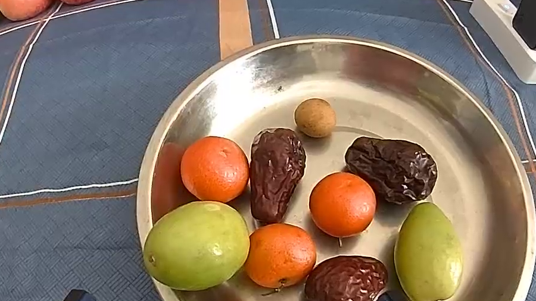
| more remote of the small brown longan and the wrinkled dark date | the small brown longan |
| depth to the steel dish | 193mm |
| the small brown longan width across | 27mm |
